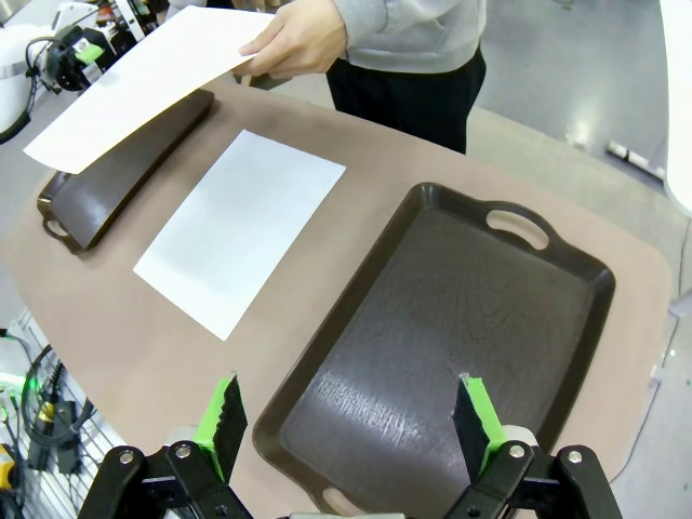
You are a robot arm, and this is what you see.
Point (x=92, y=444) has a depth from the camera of 22.4 inches.
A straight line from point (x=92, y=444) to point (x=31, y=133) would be 130.9 inches long.
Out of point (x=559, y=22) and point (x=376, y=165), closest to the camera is point (x=376, y=165).
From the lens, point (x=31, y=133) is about 96.6 inches away.
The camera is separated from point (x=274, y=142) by 23.6 inches.
